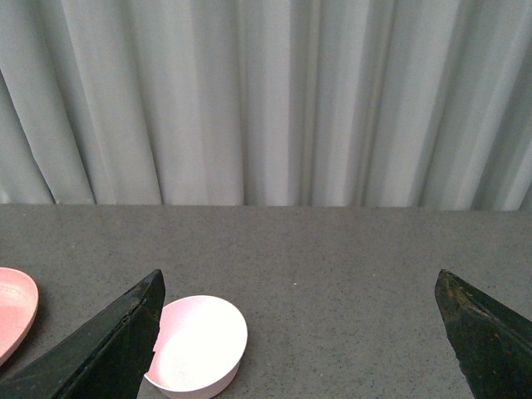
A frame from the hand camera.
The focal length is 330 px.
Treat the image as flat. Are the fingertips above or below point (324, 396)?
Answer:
Above
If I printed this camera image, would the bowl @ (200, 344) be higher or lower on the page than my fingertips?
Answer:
Lower
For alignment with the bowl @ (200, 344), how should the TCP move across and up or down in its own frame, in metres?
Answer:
0.091m left; 0.290m down
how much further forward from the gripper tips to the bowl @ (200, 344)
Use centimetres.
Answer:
Approx. 19.3cm
